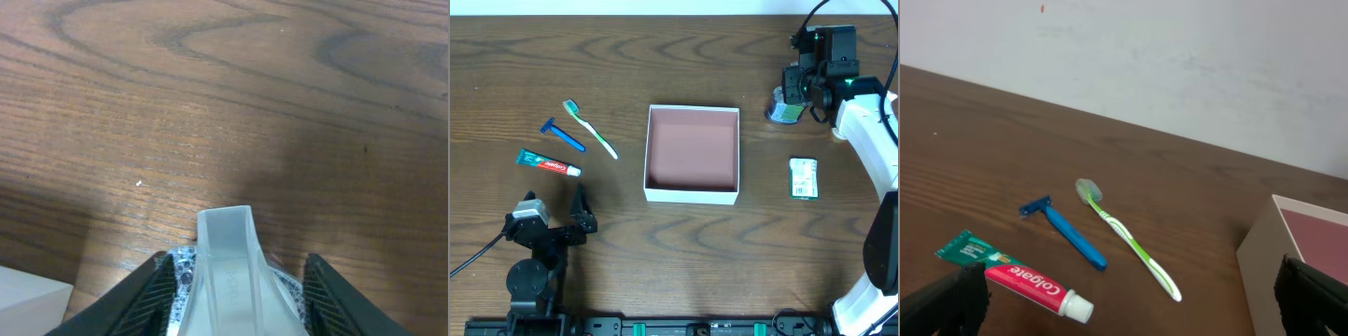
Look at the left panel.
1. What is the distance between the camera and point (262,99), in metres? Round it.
Depth: 0.25 m.
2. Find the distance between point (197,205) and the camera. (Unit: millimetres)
I'd estimate 235 mm.
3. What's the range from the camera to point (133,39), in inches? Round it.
11 in.
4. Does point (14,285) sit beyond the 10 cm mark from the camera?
Yep
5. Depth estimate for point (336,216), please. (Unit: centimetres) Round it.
Looks like 23 cm.
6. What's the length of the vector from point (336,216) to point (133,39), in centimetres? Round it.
23 cm or so.
